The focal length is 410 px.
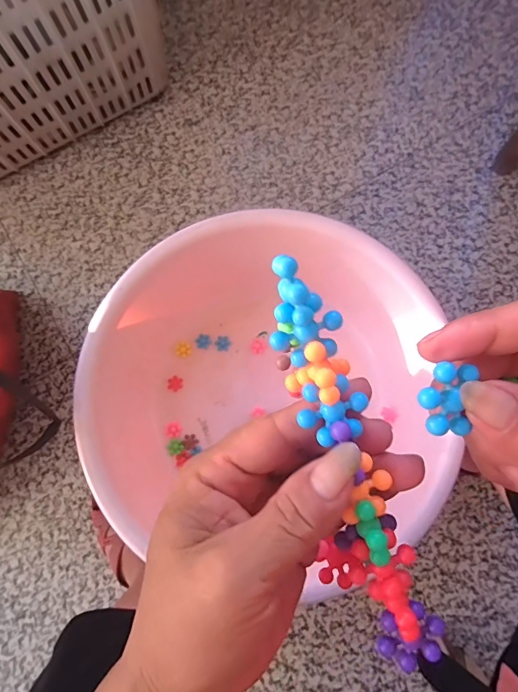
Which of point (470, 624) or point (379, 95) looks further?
point (379, 95)

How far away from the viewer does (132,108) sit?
2.569 ft

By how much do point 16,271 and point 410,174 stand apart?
2.422ft

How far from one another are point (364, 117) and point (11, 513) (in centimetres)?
93.5

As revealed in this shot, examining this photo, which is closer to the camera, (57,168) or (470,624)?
(470,624)

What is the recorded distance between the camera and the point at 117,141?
2.564 ft

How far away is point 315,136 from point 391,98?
0.553ft

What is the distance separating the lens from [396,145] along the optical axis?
771 millimetres

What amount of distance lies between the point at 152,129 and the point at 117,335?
452 millimetres

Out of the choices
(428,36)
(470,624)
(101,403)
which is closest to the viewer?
(101,403)

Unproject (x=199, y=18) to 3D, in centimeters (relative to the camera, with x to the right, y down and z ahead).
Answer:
(-12.1, -66.3, 83.1)

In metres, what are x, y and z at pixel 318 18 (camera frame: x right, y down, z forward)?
(0.119, -0.660, 0.829)

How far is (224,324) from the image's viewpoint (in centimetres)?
69.3

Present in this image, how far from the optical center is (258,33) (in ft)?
2.71

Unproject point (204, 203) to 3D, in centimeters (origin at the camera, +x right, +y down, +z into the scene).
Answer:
(-10.1, -26.2, 75.5)

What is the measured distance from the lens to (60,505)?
2.174 ft

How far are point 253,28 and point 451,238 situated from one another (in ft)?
1.91

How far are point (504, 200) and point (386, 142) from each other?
9.42 inches

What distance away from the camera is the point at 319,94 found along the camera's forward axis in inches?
31.38

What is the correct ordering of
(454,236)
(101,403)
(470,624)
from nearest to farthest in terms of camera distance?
(101,403) → (470,624) → (454,236)

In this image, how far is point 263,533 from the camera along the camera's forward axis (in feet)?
0.45

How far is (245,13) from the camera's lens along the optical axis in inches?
32.98
